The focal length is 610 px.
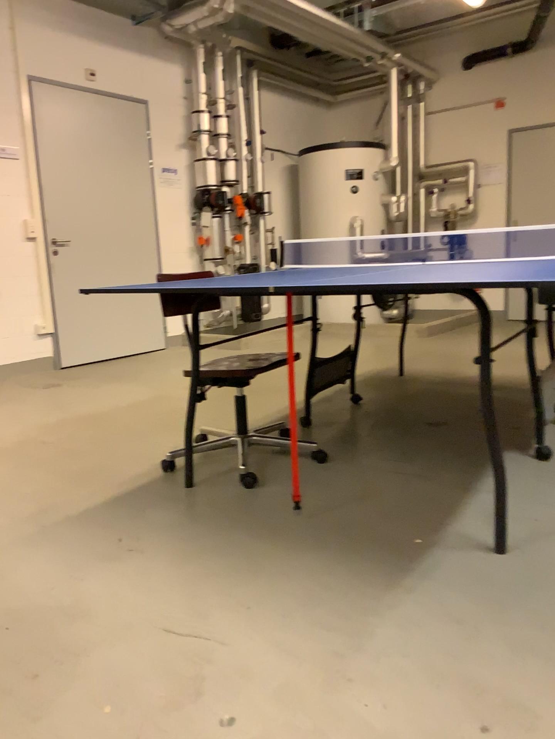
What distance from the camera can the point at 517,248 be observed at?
2805mm

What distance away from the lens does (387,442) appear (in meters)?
2.73

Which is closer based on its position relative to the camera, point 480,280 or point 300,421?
point 480,280

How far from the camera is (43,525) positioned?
199 cm

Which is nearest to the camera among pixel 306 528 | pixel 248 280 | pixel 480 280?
pixel 480 280

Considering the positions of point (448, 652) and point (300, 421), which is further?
point (300, 421)

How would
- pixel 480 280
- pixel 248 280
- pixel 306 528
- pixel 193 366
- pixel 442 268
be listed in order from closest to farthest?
pixel 480 280 → pixel 442 268 → pixel 248 280 → pixel 306 528 → pixel 193 366

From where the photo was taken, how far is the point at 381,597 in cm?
149

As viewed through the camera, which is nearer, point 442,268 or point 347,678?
point 347,678

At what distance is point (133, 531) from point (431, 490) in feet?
3.32

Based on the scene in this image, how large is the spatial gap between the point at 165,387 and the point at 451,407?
1.81 meters

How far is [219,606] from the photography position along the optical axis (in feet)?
4.88

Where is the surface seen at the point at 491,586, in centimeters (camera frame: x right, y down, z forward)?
(53, 56, 152)

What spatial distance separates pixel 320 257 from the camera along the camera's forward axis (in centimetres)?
325

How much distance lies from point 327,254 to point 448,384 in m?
1.16

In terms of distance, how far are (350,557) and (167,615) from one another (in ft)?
1.73

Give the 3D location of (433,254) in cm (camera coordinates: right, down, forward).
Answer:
(74, -51, 289)

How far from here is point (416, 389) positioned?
3.65m

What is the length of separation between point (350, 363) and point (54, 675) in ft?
7.21

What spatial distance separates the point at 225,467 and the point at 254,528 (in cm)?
57

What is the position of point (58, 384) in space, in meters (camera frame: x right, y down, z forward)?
(-1.52, 0.16, 4.27)

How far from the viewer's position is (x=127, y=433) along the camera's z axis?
3.01m

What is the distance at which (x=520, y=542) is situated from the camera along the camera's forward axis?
1.75 metres
